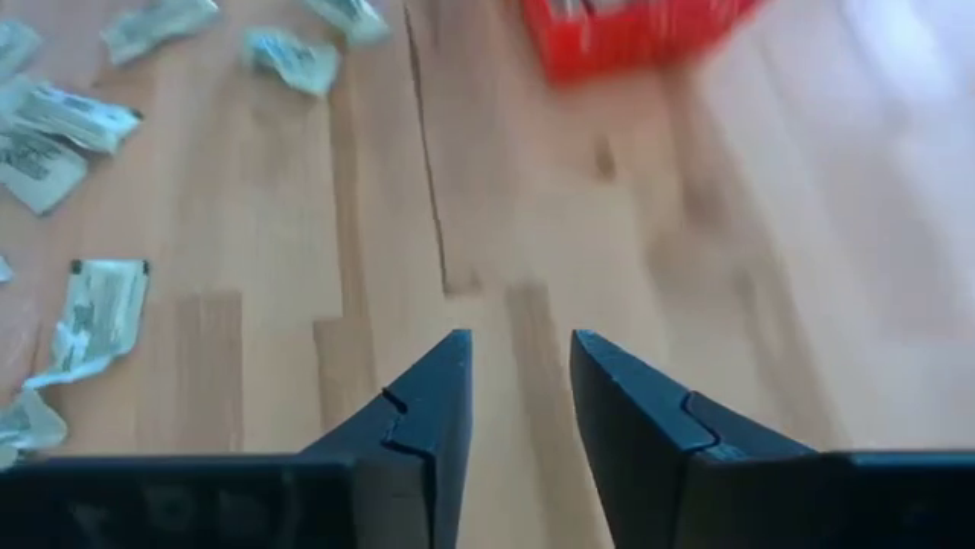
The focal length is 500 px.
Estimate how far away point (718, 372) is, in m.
0.199
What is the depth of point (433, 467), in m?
0.064
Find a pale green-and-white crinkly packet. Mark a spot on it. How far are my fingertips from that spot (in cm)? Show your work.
Where the fingertips would meet: at (533, 357), depth ~ 10.9 cm
Pale green-and-white crinkly packet: at (302, 61), depth ~ 24.5 cm
Forward = object depth - fingertip depth = 24.5 - 10.9 = 13.6 cm
Right of the fingertips ~ -10.1 cm
Down from the fingertips ~ -12.3 cm
Straight-line distance = sqrt(forward**2 + right**2 + down**2) = sqrt(13.6**2 + (-10.1)**2 + (-12.3)**2) = 20.9 cm
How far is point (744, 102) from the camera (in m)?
0.240
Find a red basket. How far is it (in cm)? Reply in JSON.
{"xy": [655, 31], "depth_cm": 21.8}
